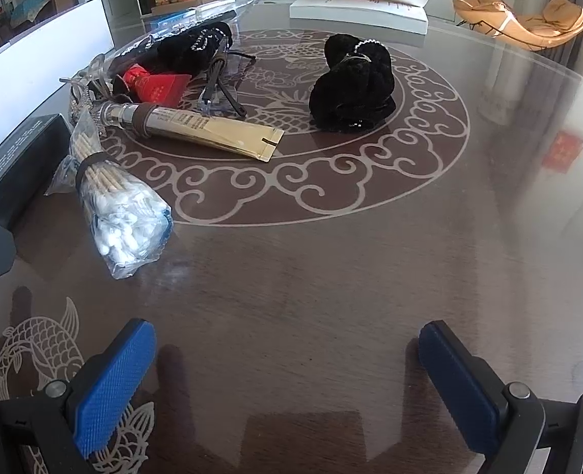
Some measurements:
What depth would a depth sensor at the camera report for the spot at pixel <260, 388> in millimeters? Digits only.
107

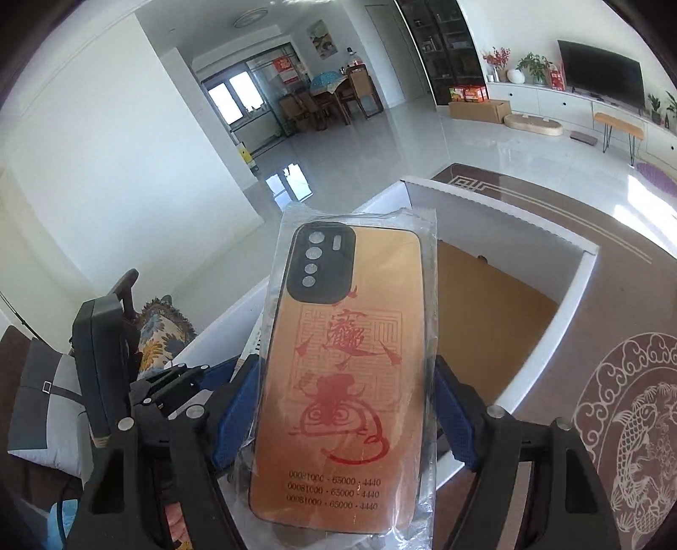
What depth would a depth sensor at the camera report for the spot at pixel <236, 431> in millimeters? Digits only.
73

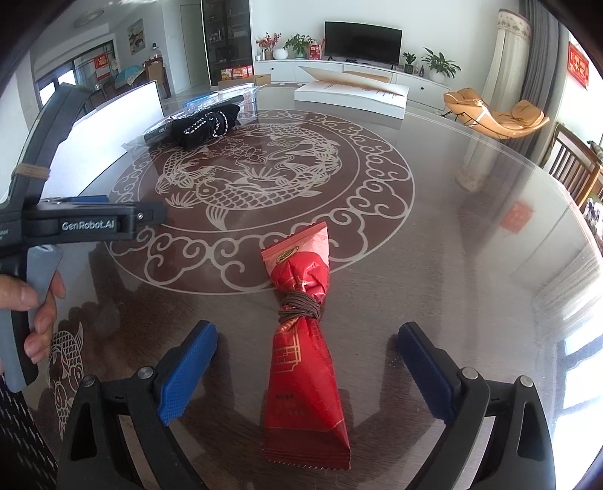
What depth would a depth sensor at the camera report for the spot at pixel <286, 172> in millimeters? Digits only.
206

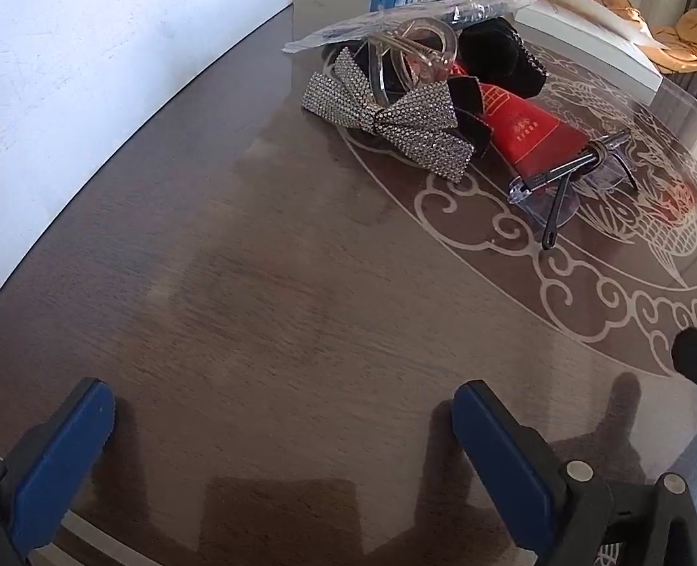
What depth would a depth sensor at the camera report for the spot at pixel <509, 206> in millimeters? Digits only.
174

